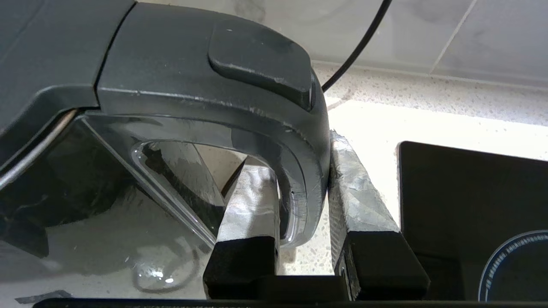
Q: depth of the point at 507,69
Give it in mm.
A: 282
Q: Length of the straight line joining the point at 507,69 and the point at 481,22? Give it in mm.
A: 72
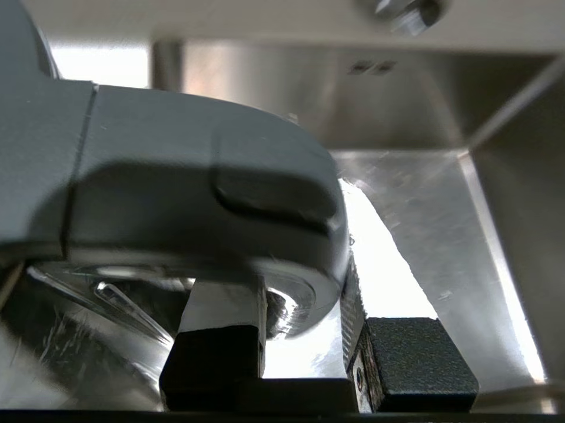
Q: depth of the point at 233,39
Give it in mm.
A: 353
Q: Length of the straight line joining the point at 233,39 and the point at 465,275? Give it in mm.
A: 436
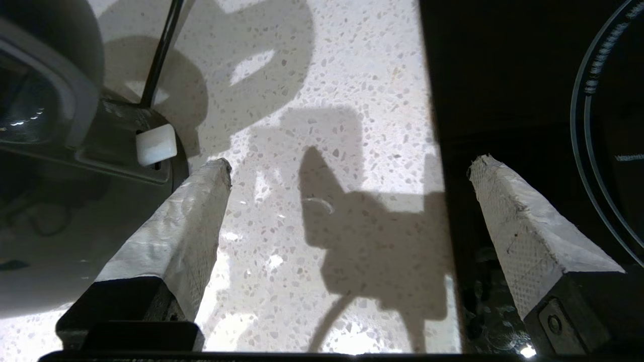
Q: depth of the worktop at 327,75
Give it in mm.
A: 189
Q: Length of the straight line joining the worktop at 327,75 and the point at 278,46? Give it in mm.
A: 39
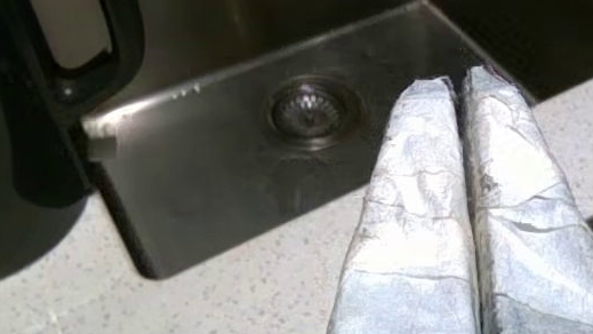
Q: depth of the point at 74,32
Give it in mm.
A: 694
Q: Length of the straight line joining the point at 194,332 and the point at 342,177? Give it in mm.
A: 349
